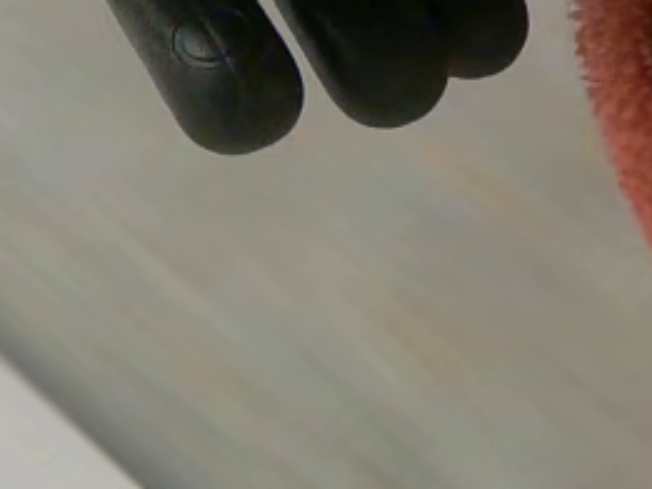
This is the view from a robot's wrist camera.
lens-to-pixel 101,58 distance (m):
0.64
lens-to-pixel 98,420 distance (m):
0.65
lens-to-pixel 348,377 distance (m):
0.59
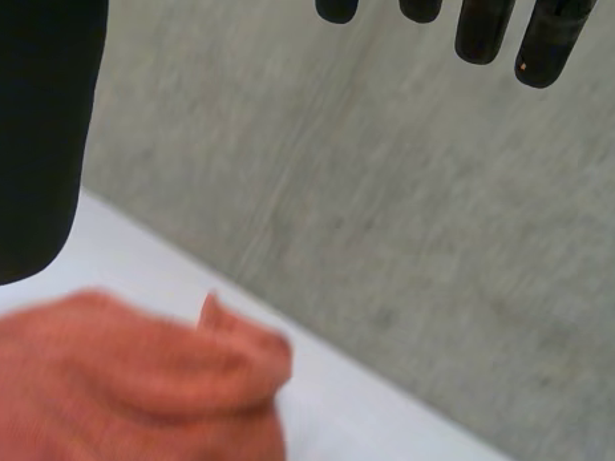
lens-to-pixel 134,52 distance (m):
0.78
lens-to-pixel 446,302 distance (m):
0.66
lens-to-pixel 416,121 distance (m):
0.65
